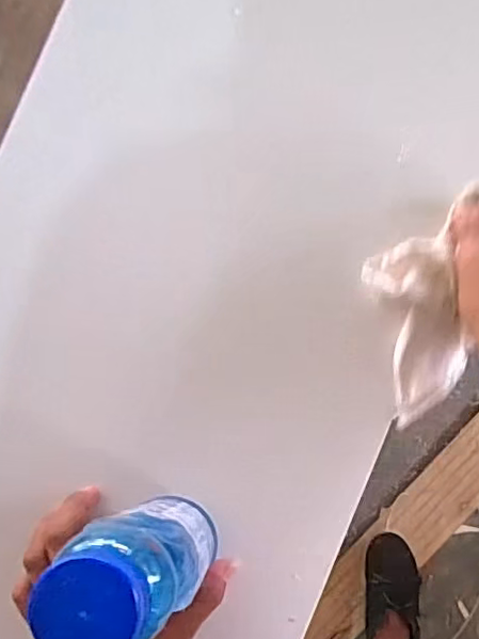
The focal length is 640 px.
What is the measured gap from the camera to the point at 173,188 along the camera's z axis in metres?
0.486

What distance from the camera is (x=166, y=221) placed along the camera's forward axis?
0.483 meters

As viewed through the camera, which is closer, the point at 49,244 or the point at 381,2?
the point at 49,244

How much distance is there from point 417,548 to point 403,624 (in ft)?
0.492

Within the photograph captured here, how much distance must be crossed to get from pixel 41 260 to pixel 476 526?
105.3 cm

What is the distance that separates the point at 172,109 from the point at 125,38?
54mm

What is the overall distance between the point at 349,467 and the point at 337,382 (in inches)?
2.40

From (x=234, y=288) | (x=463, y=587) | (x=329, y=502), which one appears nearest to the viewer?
(x=329, y=502)

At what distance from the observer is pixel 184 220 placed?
48.5cm

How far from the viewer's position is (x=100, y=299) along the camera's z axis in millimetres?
465

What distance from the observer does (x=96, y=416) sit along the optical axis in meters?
0.446

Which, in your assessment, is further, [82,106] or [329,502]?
[82,106]

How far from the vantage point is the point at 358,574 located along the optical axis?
1.168 meters

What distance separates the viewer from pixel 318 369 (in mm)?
454

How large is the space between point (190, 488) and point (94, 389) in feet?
0.313

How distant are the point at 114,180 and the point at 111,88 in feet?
0.205

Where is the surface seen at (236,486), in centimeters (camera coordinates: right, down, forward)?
(-0.2, 12.0, 44.0)

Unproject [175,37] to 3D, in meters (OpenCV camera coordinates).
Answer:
(-0.043, -0.191, 0.502)

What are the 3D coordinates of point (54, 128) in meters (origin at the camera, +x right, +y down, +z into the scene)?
(-0.124, -0.124, 0.482)

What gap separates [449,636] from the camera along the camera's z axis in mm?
1126

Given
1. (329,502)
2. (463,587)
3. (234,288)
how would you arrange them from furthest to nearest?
1. (463,587)
2. (234,288)
3. (329,502)

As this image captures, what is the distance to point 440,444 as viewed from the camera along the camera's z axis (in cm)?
124.3
